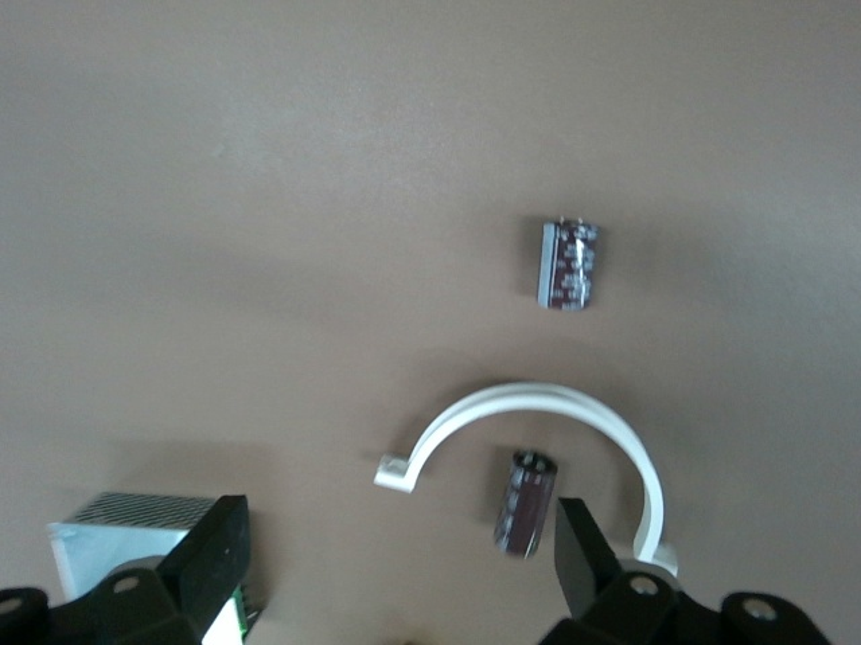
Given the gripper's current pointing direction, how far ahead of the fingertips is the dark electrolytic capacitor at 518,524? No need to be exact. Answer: 6 in
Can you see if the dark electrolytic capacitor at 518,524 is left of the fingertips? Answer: no
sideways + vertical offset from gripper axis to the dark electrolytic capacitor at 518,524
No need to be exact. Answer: right 2 in and down 3 in
